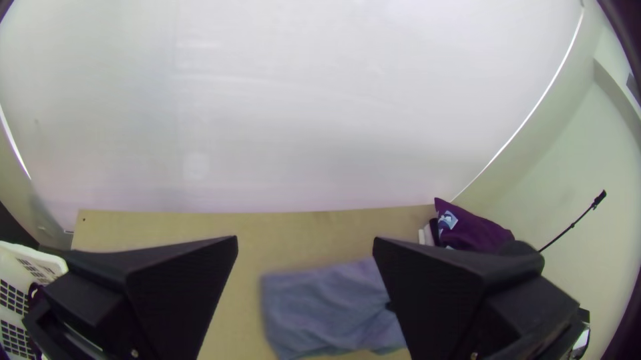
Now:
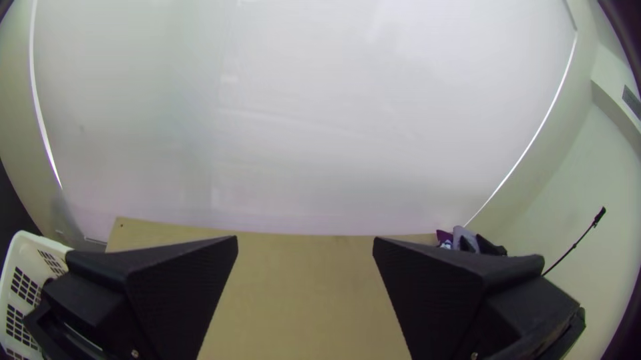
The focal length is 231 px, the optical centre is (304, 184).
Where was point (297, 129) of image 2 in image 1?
[269, 92]
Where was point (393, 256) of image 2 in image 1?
on the gripper
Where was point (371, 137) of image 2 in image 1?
[358, 100]
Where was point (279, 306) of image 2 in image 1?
[256, 297]
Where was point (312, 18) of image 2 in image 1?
out of view
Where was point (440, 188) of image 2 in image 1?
[435, 156]
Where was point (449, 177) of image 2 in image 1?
[446, 145]
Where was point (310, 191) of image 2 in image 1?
[290, 161]
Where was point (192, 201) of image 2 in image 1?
[162, 180]
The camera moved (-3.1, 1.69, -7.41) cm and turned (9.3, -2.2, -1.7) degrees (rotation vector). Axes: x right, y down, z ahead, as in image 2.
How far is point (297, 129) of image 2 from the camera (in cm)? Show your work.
Same point in image 1: (269, 92)
Lens distortion: too large to triangulate
Estimated depth ≈ 51.6 cm
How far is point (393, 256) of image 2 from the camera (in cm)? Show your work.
Same point in image 1: it moves with the camera, so can't triangulate
Estimated depth ≈ 8.9 cm
